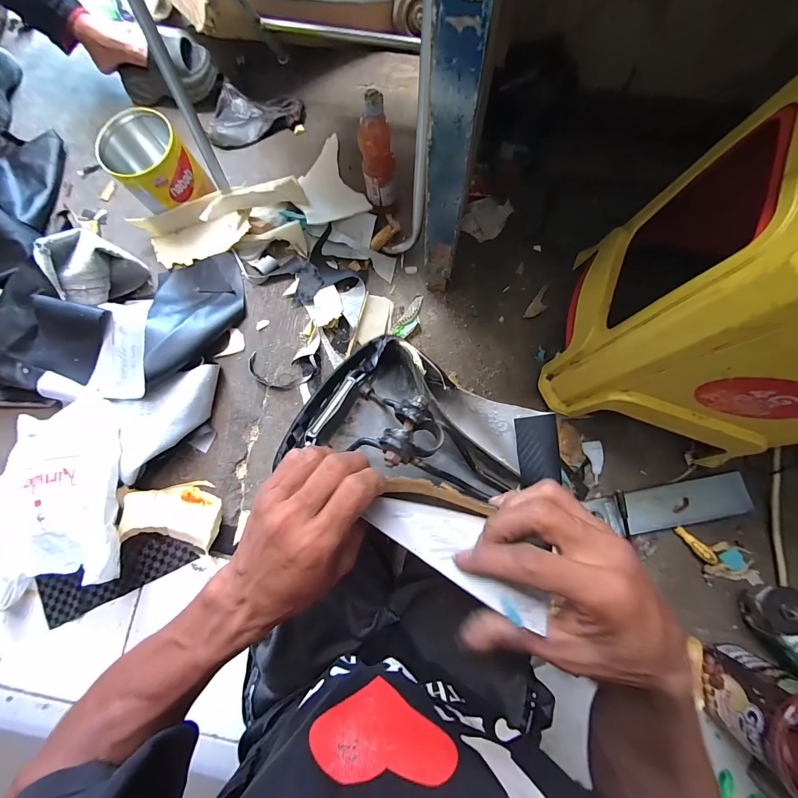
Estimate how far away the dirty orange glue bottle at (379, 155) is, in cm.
64.7
